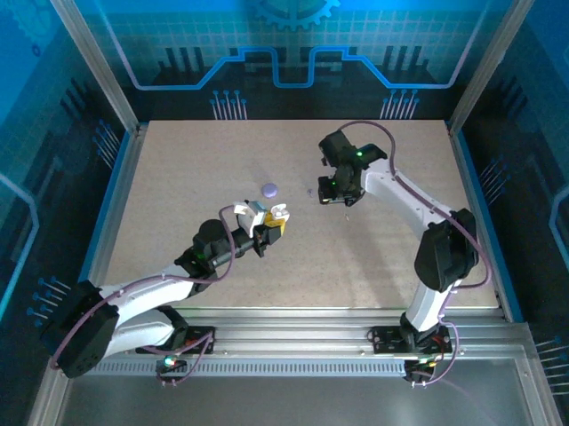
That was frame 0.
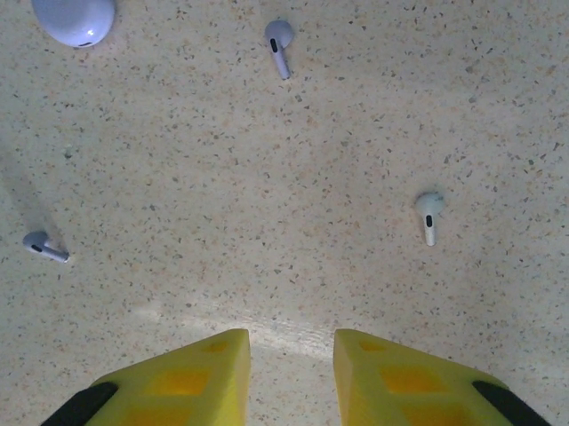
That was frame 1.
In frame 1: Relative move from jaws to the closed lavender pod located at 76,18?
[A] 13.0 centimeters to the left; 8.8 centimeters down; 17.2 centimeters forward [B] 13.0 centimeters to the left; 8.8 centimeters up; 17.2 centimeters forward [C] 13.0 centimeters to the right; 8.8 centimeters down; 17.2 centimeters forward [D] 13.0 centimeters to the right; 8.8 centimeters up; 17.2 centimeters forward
B
